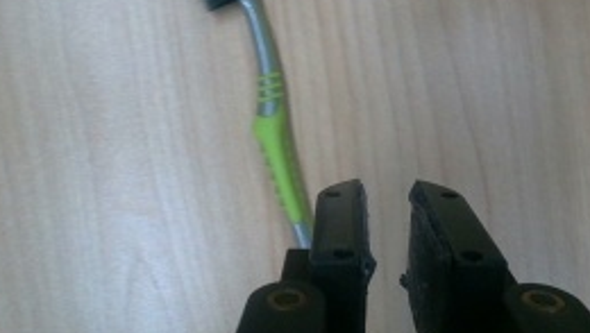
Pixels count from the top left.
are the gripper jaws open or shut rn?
Open
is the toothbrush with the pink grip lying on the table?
There's a toothbrush lying there, but its grip is green, not pink.
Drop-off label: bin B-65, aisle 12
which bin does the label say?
B-65
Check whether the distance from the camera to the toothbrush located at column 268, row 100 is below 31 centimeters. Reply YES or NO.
YES
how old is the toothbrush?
Can't tell its age from a photo.
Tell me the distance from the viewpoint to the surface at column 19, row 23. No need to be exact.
Depth: 18 centimeters.
